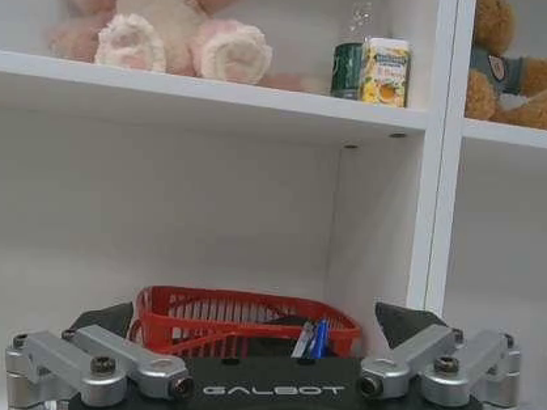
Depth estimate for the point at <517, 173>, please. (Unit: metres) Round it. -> 0.77
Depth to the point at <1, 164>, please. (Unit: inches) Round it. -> 25
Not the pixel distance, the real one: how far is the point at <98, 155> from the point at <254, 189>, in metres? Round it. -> 0.21
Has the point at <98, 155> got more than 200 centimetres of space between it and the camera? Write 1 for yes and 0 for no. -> 0
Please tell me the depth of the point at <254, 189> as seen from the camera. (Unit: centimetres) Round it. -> 71
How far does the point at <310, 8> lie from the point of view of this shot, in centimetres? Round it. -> 72
